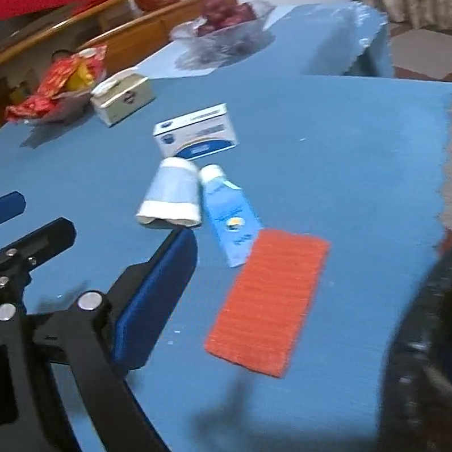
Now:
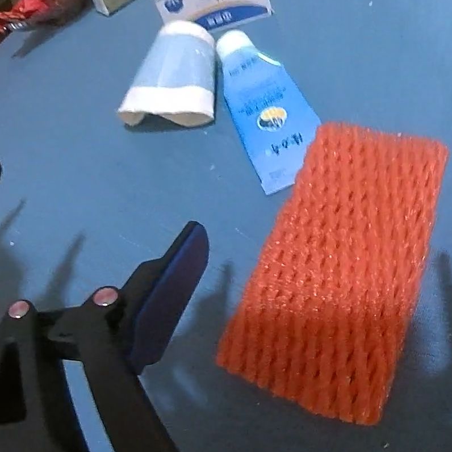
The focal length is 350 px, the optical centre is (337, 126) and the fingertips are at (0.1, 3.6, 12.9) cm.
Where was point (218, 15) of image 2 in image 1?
[199, 146]
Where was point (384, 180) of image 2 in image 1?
[291, 261]
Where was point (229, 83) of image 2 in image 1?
[208, 200]
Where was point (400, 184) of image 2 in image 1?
[299, 263]
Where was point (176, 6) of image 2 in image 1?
[170, 140]
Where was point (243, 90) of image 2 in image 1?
[217, 205]
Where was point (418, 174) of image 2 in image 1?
[309, 258]
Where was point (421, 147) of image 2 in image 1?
[313, 242]
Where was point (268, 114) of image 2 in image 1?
[232, 221]
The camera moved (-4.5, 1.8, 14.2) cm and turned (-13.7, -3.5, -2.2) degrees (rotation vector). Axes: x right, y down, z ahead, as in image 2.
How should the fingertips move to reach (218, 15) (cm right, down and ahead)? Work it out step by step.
Match in image 1: (199, 146)
Lens distortion: too large to triangulate
Depth: about 30.1 cm
Right of the camera: about -11.0 cm
Down from the camera: about -10.4 cm
From the fingertips = (right, down, depth) - fingertips = (-11.0, -10.4, 30.1) - (0.1, 3.6, 12.9) = (-11.1, -14.0, 17.2) cm
Between the fingers? no
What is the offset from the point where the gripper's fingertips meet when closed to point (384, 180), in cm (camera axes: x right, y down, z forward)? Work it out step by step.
Match in image 1: (291, 261)
Lens distortion: small
Corrected for the turn = (291, 261) rotated by (13.7, 3.5, 2.2) degrees = (311, 170)
Parallax in x = 311 - 384 = -73 px
Pixels from centre = 311 - 337 = -26 px
Depth = (focal length * move right - pixels from centre * move ahead) / parallax = (350 * (-4.5) - (-26) * 14.2) / (-73) = (-1575 - (-369.2)) / (-73) = -1205.8 / (-73) = 16.5 cm
Right of the camera = (x - centre x) * depth / focal length = (384 - 337) * 16.5 / 350 = 2.2 cm
Down from the camera = (y - centre y) * depth / focal length = (180 - 126) * 16.5 / 350 = 2.5 cm
From the fingertips = (right, down, depth) - fingertips = (2.2, 2.5, 16.5) - (0.1, 3.6, 12.9) = (2.1, -1.1, 3.6) cm
Between the fingers? no
